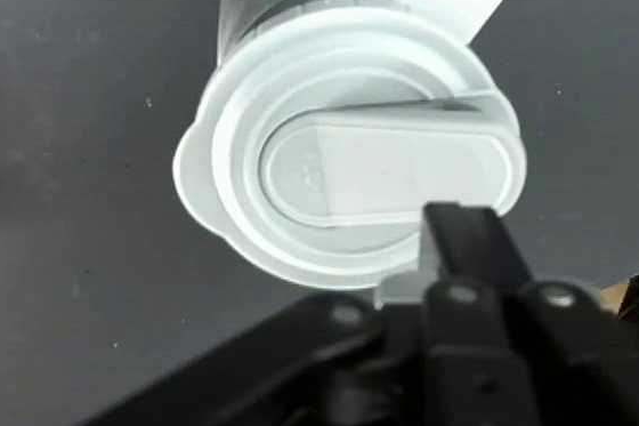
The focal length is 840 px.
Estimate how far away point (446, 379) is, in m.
0.099
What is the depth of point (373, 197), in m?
0.219
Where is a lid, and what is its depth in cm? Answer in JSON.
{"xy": [356, 127], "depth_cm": 21.2}
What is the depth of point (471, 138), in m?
0.212
